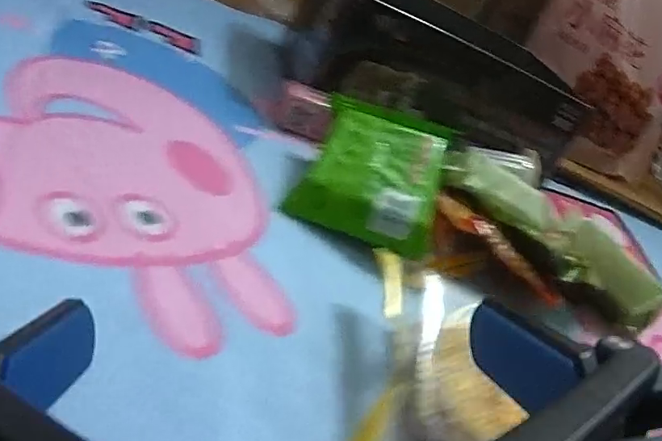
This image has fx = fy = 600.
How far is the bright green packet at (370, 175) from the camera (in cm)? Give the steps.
Physical size ≈ 6.1 cm
Edges: (315, 158), (436, 196)
Size in the image = √((436 - 315)² + (196 - 158)²) = 127 px
Depth = focal length × physical size / size in the image = 600 × 6.1 / 127 = 28.8 cm
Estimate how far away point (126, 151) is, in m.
0.26
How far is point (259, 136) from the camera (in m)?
0.33
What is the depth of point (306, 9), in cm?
41.3
